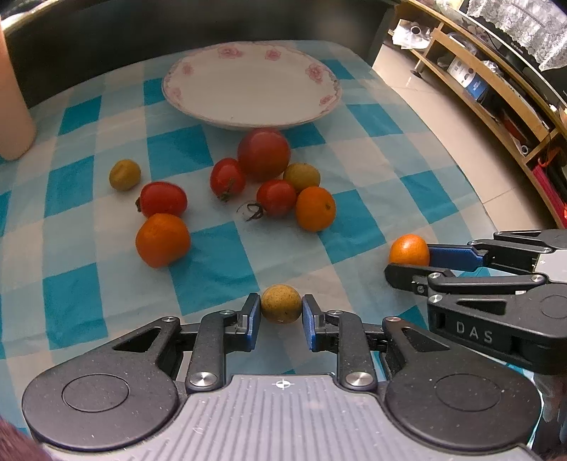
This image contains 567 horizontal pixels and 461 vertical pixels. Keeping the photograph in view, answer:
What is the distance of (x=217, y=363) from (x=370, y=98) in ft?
1.15

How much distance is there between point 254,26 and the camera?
0.937 ft

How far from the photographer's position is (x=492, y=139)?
953 millimetres

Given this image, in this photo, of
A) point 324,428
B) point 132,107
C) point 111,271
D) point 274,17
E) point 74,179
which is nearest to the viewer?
point 324,428

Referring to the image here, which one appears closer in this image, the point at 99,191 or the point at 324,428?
the point at 324,428

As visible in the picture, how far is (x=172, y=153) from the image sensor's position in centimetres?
21.4

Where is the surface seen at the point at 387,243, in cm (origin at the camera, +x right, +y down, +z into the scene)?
(8.8, 0.3, 21.1)

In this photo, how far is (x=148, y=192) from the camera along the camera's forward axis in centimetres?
16.5

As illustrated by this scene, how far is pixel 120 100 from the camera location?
235mm

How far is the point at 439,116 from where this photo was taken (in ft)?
3.00

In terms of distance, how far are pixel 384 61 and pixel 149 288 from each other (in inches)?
58.50

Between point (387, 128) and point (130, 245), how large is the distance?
0.965ft

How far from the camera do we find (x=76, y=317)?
140mm

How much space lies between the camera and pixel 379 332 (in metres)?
0.09

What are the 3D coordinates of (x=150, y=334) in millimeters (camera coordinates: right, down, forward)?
(-50, 35, 86)

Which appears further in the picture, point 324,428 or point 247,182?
point 247,182

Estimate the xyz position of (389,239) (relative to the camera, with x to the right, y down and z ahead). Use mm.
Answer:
(90, 0, 213)

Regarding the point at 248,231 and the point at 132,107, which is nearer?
the point at 248,231

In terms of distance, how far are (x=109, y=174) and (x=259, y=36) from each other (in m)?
0.30

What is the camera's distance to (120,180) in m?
0.18

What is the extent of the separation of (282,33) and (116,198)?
1.097ft

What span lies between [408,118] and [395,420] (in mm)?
357

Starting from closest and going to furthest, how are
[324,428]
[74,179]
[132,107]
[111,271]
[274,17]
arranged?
1. [324,428]
2. [111,271]
3. [74,179]
4. [132,107]
5. [274,17]
